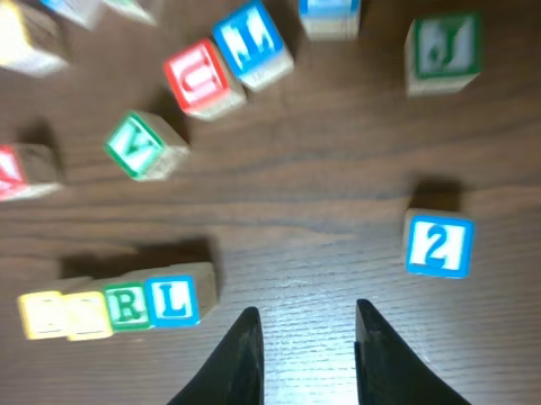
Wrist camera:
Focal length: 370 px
Q: A gripper sweeps horizontally across the image from the right edge to the left edge. Which does it pass first, the yellow block @ [87, 313] or the red-printed block @ [1, 179]?
A: the yellow block
Q: Moving your eyes downward from the top of the picture, which do you hit first: the yellow block @ [87, 313] or the red-printed block @ [1, 179]?
A: the red-printed block
Q: A sideways reach starts at the yellow block @ [87, 313] and ends at the cube @ [209, 93]. Which image direction is that, right or left?
A: right
Q: Suppose the camera faces due south. Is the cube @ [209, 93] on the east or west side of the red-printed block @ [1, 179]?
A: west
Q: Does a band rising from the image's bottom edge touch the cube @ [209, 93] before it touches the red-printed block @ [1, 179]?
A: no
